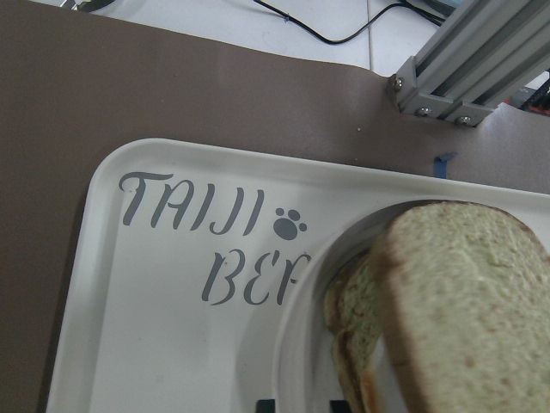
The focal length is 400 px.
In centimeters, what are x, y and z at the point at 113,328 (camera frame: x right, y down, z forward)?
(-7.9, 5.9, 19.7)

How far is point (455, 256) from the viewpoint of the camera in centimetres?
19.0

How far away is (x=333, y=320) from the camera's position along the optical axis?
0.685 ft

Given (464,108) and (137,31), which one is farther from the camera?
(464,108)

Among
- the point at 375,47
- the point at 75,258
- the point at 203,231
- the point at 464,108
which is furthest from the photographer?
the point at 375,47

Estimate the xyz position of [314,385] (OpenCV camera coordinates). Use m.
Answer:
(0.020, 0.091, 0.206)

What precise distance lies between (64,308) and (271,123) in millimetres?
159

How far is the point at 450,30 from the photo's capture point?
0.811 ft

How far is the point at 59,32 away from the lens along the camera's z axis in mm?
243

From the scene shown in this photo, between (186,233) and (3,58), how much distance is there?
0.147 m

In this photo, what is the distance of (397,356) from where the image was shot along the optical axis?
166 mm

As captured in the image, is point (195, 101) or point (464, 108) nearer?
point (195, 101)

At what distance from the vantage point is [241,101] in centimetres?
26.0

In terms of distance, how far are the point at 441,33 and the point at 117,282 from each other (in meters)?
0.243

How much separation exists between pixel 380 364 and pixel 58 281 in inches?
6.21

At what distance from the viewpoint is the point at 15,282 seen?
0.193m

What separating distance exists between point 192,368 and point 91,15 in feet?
0.731

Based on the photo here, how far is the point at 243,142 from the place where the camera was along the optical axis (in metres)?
0.250

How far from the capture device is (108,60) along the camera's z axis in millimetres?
245

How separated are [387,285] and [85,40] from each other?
0.226 m

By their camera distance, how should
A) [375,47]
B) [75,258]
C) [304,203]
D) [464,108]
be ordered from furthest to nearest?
[375,47], [464,108], [304,203], [75,258]

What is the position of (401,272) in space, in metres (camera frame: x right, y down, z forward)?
(0.056, 0.028, 0.177)

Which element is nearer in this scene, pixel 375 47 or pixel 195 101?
pixel 195 101
